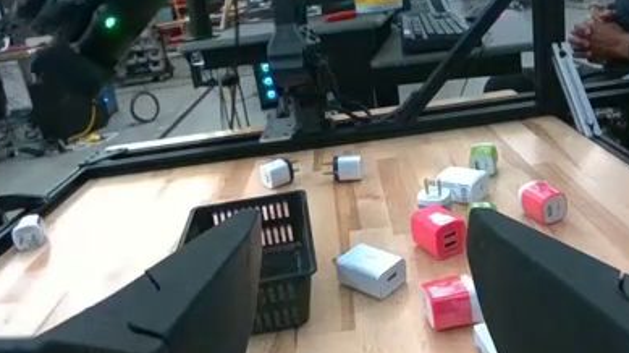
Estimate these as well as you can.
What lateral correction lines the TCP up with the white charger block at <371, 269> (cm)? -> 3.0 cm right
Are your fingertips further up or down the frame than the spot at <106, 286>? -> up
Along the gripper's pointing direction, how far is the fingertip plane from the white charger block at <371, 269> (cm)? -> 26.1 cm
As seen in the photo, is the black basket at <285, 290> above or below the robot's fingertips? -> below
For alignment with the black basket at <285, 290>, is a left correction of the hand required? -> yes
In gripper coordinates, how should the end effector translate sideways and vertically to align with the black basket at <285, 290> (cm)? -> 3.7 cm left, 18.6 cm down
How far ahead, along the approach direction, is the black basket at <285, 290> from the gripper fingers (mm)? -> 231 mm
